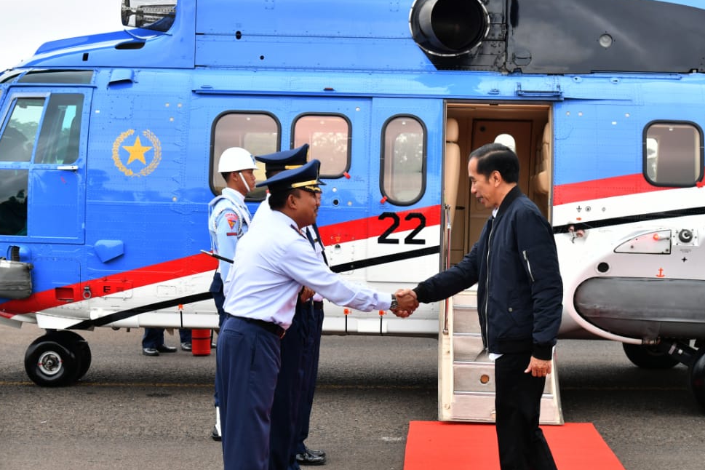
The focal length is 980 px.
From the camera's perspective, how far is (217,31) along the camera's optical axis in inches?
367

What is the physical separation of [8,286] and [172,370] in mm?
2521

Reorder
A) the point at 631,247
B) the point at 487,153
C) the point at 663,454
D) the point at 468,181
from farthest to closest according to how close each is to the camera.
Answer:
the point at 468,181
the point at 631,247
the point at 663,454
the point at 487,153

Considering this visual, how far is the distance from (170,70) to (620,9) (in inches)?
167

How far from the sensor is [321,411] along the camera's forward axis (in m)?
8.84

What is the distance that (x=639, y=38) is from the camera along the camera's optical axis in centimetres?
914

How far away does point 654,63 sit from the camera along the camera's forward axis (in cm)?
914

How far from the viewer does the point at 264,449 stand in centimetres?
504

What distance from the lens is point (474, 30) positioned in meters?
9.08

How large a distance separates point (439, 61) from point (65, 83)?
3.57m

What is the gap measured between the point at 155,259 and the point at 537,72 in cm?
397

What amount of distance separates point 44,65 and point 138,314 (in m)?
2.61

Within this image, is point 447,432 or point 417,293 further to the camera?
point 447,432

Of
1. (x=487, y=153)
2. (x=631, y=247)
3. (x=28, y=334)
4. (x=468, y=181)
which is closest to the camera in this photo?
(x=487, y=153)

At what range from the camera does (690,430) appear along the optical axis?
8.20 meters

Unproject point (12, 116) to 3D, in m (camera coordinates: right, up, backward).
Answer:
(-3.27, 1.13, -9.41)

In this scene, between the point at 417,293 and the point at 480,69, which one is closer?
the point at 417,293

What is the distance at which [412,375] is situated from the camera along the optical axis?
1103 cm

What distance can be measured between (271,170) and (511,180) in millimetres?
1439

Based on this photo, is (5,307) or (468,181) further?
(468,181)

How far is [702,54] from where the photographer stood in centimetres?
918

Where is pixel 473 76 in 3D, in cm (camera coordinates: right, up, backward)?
(112, 148, -911)

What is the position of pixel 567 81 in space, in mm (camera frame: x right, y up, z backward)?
(1980, 1418, -9040)
